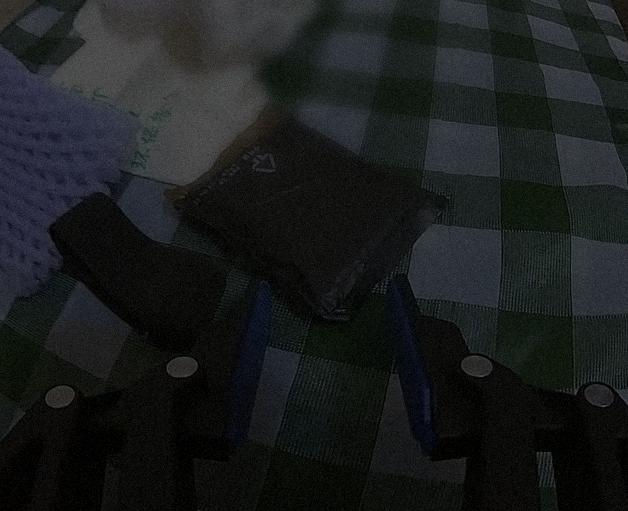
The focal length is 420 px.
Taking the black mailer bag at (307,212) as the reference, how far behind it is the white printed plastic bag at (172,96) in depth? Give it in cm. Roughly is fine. About 3 cm.
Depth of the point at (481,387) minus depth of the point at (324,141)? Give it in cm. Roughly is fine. About -9 cm.
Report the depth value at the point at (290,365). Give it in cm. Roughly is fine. About 13 cm.
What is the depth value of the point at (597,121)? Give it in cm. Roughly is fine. About 16 cm.
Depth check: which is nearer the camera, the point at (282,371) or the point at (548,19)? The point at (282,371).
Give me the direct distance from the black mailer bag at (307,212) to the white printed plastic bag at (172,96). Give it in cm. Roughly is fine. About 10 cm.
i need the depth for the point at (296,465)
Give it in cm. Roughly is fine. About 11 cm.
